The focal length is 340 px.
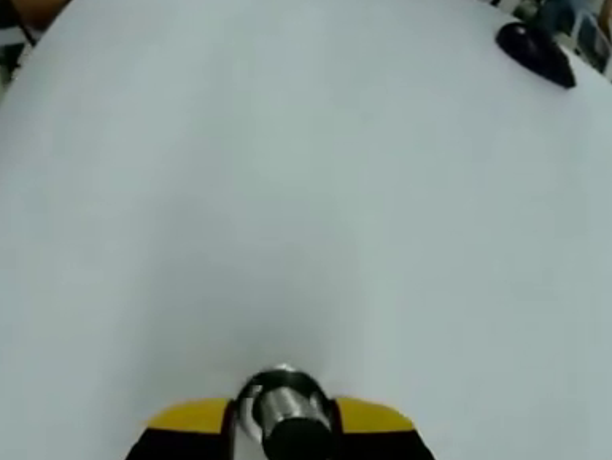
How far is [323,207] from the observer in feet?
0.557

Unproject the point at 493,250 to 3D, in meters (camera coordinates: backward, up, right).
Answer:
(-0.178, -0.010, 0.112)

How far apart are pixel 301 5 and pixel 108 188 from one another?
7.99 inches

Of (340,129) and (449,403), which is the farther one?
(340,129)

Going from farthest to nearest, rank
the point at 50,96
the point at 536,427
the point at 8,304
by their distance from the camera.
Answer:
the point at 50,96
the point at 536,427
the point at 8,304

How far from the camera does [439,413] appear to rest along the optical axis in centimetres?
14.3

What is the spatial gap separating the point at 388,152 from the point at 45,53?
275 millimetres

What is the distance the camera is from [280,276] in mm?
155

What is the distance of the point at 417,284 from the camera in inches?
6.46

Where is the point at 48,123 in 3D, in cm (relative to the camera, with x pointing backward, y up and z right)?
(-16.5, 7.4, -16.4)

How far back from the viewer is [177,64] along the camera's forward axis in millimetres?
191

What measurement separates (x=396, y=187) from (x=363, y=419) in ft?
0.420

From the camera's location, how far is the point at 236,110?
18.3 centimetres

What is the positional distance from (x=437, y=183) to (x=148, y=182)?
0.161 metres

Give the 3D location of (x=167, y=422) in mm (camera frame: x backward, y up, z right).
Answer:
(-76, -53, -37)

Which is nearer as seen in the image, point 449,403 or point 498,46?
point 449,403

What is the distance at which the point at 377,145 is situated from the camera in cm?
18.9

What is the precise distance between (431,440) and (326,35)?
263 millimetres

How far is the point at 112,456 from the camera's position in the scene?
4.42 inches

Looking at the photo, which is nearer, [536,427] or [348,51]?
[536,427]

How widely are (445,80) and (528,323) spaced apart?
0.178 meters

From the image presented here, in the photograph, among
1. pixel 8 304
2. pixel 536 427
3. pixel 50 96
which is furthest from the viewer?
pixel 50 96

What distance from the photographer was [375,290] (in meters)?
0.160
